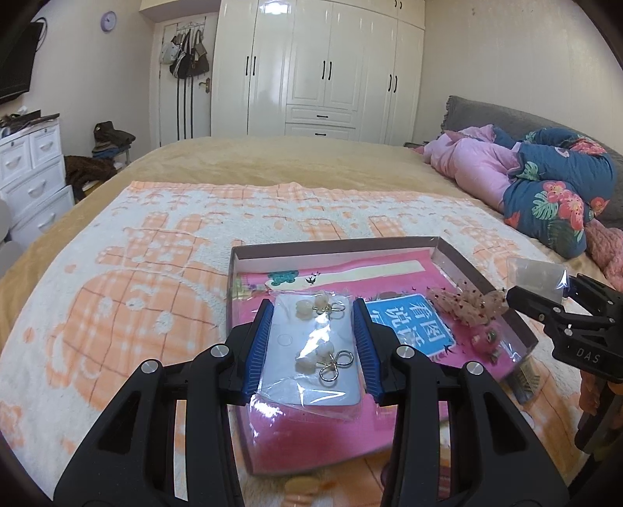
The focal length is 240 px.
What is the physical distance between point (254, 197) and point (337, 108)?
233.9 centimetres

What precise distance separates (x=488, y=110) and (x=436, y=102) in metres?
0.92

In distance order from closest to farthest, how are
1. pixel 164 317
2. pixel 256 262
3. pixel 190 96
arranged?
1. pixel 164 317
2. pixel 256 262
3. pixel 190 96

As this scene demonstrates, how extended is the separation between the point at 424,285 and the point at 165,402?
306 millimetres

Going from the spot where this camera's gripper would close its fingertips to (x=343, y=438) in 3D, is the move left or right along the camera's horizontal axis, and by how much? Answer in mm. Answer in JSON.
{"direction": "right", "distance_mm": 24}

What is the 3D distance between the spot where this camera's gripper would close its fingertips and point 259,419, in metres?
0.10

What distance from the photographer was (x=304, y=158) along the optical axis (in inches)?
33.92

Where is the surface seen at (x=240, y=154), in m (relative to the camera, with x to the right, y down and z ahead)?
(-0.272, -0.361, 0.848)

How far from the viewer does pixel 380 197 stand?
0.55 m

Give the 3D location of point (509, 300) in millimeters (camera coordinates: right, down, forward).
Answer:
(156, 41, 137)

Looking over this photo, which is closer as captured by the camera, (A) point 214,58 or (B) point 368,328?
(B) point 368,328

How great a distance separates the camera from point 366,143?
1.50 meters

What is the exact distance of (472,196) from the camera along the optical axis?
0.78m

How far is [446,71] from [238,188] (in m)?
2.68

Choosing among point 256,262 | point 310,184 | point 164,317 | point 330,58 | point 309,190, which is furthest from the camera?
point 330,58

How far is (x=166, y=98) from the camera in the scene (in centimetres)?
218.6

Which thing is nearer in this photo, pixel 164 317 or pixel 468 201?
pixel 164 317

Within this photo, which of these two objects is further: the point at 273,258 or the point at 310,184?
the point at 310,184

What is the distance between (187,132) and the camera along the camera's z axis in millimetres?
2501

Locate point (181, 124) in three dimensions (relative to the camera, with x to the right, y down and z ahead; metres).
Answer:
(-1.649, -1.565, 2.431)

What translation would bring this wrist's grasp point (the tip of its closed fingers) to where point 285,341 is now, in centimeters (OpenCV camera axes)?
(-1.1, 0.6, -3.0)

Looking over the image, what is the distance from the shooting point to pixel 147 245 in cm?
29.7

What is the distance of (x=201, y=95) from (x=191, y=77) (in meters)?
0.31

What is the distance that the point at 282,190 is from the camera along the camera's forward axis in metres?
0.51

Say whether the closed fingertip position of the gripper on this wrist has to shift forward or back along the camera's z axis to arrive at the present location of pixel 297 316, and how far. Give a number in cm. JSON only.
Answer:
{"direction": "back", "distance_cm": 1.9}

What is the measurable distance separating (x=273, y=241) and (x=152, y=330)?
0.678ft

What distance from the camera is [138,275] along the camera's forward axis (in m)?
0.24
